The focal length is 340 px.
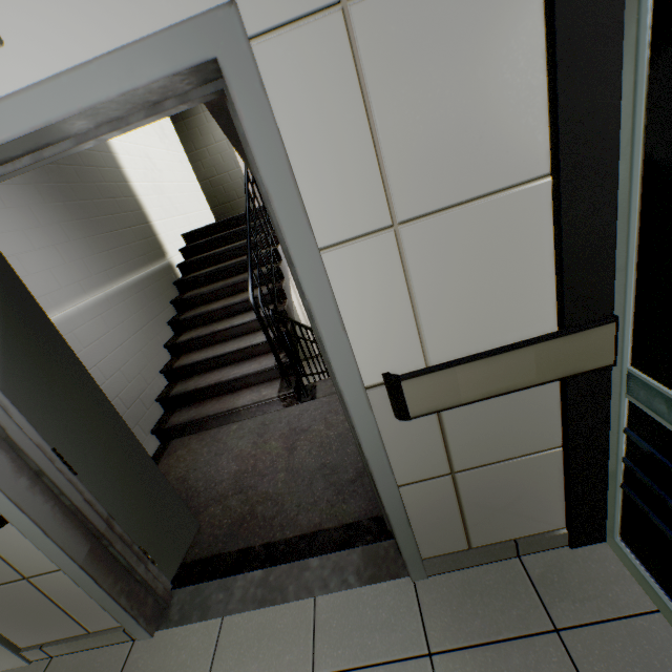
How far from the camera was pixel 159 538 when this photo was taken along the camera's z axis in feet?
6.47

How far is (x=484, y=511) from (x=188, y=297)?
13.1 feet

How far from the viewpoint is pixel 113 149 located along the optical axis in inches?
161

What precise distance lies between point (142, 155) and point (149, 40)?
16.2ft

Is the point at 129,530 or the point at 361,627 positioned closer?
the point at 361,627

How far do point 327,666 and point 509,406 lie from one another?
4.40ft

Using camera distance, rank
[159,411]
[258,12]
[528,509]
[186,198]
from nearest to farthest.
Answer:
1. [258,12]
2. [528,509]
3. [159,411]
4. [186,198]

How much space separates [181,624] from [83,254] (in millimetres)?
3070

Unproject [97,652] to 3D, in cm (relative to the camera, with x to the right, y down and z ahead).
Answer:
(-126, 167, 177)

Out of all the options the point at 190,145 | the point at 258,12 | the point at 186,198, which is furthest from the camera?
the point at 190,145

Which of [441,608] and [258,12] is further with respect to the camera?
[441,608]

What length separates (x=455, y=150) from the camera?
0.88 m

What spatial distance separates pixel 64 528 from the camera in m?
1.48

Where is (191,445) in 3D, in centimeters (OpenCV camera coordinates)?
(-137, 104, 319)

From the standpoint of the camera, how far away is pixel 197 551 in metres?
2.12

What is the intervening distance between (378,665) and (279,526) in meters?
0.91

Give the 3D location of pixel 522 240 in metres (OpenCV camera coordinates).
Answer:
(0.54, -0.28, 0.98)

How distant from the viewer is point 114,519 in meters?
1.73

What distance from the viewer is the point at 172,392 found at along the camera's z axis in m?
3.54

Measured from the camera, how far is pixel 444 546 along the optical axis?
1546mm

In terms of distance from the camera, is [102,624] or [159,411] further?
[159,411]

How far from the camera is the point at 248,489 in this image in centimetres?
246

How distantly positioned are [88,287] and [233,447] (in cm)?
198
